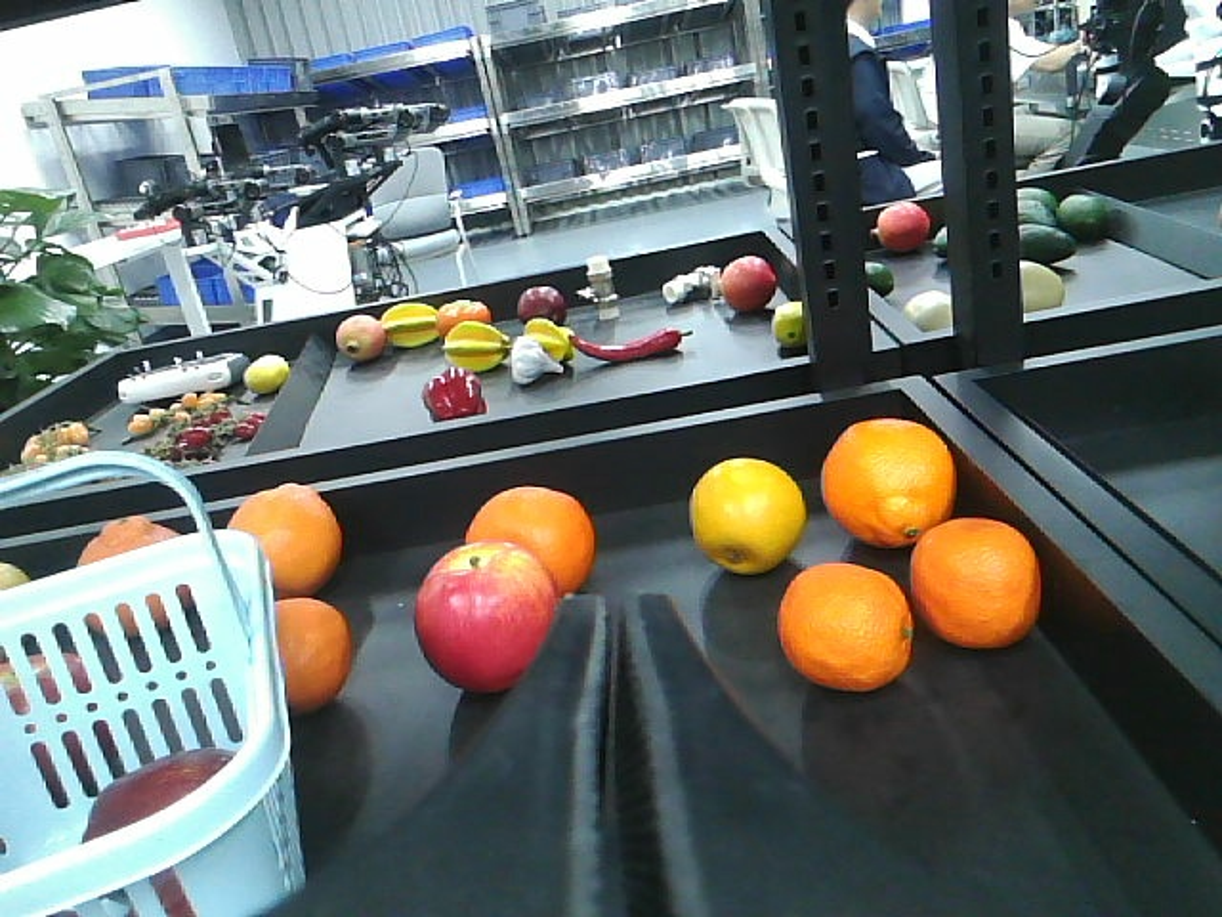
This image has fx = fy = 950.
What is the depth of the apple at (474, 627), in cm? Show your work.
Real span ≈ 9.5 cm
Edges: (448, 680), (516, 545)
Span in the image = √((516 - 448)² + (680 - 545)²) = 151 px
Depth = focal length · real span / span in the image = 950 · 9.5 / 151 = 59.8 cm
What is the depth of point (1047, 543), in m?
0.550
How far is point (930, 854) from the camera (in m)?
0.437
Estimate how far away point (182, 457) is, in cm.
122.1
